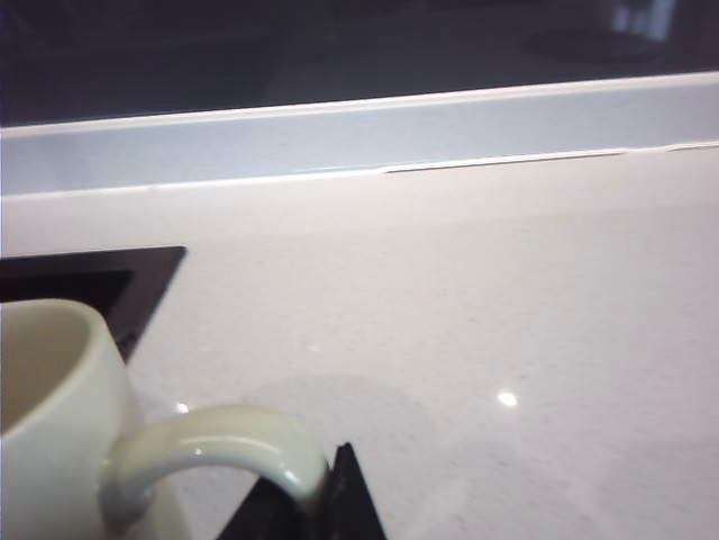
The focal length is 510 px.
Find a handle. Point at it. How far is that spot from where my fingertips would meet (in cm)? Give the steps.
Where the fingertips would meet: at (318, 467), depth ≈ 9.6 cm
Handle: at (215, 444), depth ≈ 8.5 cm
Forward = object depth - fingertip depth = 8.5 - 9.6 = -1.1 cm
Right of the fingertips ≈ -1.6 cm
Down from the fingertips ≈ -0.8 cm
Total distance = √(forward² + right² + down²) = √((-1.1)² + (-1.6)² + (-0.8)²) = 2.1 cm
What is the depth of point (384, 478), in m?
0.189
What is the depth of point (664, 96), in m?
0.388
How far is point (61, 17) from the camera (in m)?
0.373
